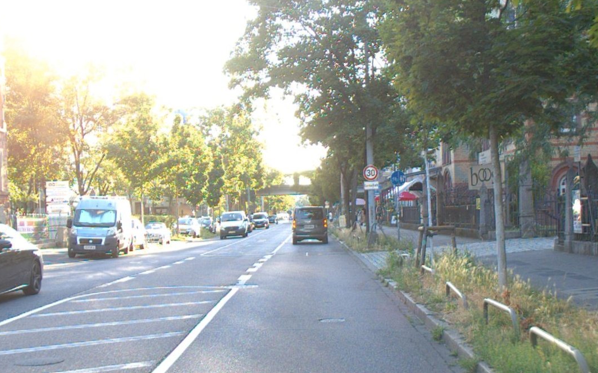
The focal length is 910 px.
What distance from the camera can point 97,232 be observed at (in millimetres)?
38361

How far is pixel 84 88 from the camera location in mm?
66002

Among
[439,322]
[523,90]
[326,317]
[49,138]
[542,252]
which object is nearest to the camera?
[523,90]

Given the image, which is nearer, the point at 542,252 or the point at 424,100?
the point at 424,100

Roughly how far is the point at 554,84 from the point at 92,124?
195 ft

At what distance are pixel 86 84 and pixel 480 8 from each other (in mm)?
56661

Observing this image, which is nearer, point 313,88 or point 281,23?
point 313,88

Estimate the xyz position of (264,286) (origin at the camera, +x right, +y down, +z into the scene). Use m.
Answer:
(-0.73, 2.00, 19.00)

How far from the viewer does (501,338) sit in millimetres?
8926

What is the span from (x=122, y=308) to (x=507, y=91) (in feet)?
25.3

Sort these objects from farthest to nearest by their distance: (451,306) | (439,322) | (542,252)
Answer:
(542,252), (451,306), (439,322)

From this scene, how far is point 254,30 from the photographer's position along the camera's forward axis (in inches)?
1492

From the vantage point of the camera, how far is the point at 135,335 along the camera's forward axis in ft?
37.6

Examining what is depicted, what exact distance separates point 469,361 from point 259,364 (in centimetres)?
209

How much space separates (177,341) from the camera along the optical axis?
10.8 meters

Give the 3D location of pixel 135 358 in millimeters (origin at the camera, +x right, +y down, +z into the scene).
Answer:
(-1739, 1746, 9631)

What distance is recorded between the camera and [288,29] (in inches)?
1696

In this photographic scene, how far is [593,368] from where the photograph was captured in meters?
6.89

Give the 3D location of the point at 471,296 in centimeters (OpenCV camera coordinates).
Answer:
(230, 140, 1200)

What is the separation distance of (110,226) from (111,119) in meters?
24.8

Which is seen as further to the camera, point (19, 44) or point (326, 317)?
point (19, 44)

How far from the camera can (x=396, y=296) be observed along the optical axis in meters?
16.2

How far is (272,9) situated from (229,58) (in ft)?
14.7
